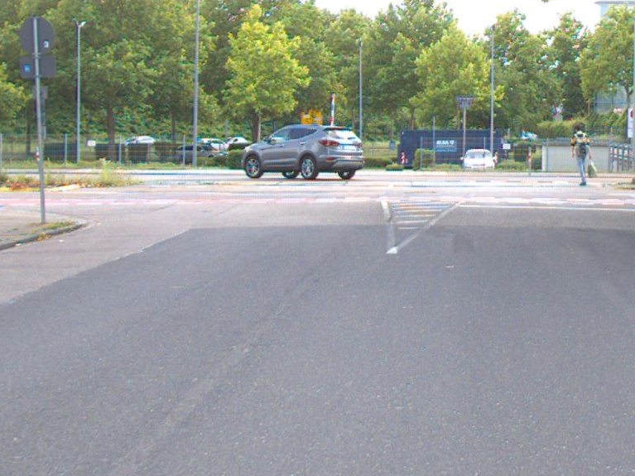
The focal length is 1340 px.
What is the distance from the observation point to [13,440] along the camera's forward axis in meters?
6.91

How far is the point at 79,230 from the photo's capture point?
22.1m

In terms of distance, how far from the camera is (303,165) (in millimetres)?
43667

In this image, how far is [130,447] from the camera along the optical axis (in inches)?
264

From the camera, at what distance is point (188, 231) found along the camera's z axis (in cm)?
2110
